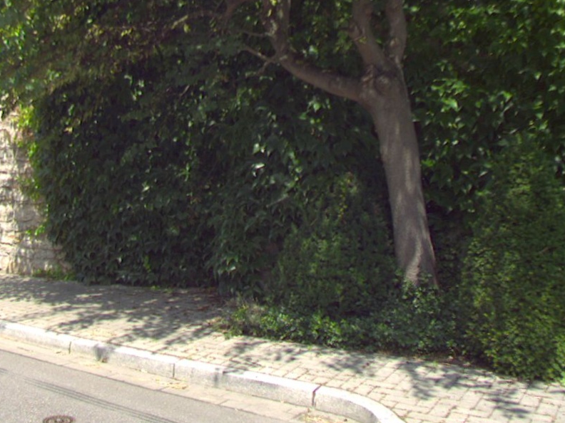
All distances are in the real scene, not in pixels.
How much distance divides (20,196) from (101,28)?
3084mm

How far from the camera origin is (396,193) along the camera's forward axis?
637 centimetres

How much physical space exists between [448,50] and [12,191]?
534cm

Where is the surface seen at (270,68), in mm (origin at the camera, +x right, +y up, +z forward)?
(-124, 1296, 6665)

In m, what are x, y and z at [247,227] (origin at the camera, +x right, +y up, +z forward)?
(-0.34, -0.15, 6.58)

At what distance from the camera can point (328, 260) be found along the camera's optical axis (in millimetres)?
5908

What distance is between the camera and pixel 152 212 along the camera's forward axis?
7.76m

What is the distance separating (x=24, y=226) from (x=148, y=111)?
7.60ft

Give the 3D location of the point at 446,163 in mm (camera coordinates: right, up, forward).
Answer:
(1449, 435, 6859)

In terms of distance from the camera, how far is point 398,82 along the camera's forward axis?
5.70m

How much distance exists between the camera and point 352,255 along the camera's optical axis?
5.92 metres

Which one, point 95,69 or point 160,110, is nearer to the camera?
point 95,69

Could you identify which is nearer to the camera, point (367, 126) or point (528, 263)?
point (528, 263)

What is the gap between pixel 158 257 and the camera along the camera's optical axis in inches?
311

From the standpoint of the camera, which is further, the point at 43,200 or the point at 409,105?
the point at 43,200

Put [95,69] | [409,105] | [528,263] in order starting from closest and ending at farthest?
[528,263], [409,105], [95,69]

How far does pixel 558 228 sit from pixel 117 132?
4.67m

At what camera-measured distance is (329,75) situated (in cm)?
588

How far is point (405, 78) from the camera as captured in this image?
581 centimetres

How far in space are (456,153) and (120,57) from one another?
317 cm

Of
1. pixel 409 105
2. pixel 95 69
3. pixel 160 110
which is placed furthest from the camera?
pixel 160 110

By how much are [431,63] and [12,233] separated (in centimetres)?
533

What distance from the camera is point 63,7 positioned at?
21.7 ft
